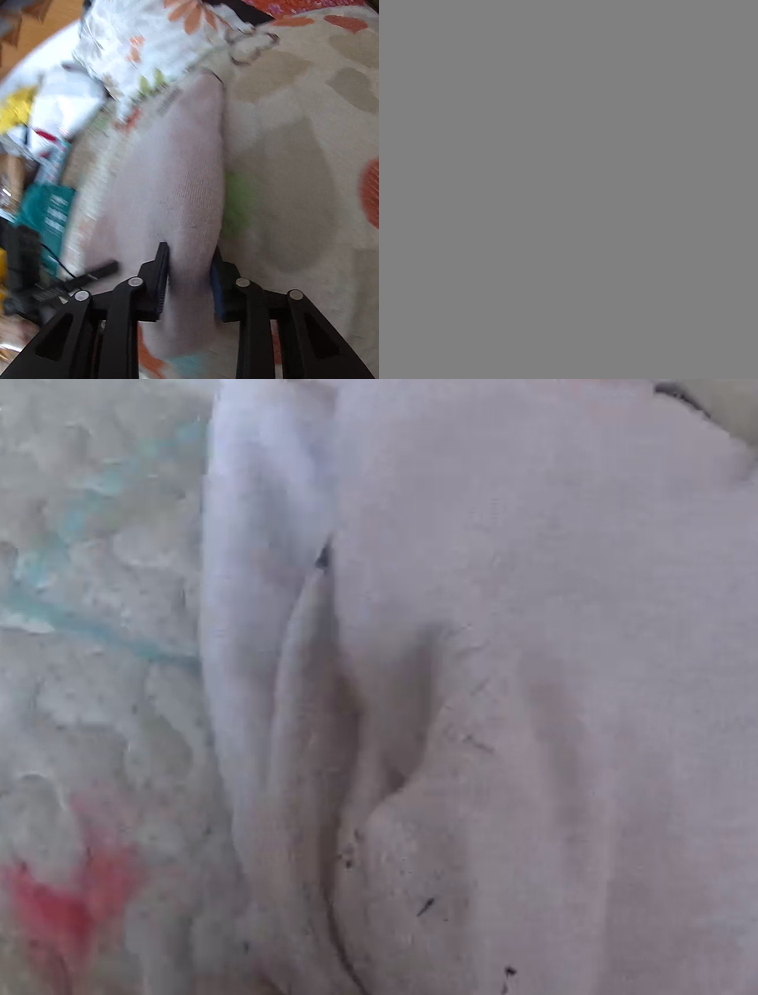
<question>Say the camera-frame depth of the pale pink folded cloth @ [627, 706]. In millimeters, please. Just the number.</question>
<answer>131</answer>
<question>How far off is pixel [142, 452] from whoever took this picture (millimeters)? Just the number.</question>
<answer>184</answer>
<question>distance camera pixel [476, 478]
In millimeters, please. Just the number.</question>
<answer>160</answer>
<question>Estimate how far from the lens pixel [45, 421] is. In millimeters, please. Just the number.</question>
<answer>182</answer>
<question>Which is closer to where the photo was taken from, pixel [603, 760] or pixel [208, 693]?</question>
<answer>pixel [603, 760]</answer>
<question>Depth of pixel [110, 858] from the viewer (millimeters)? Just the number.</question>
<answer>127</answer>
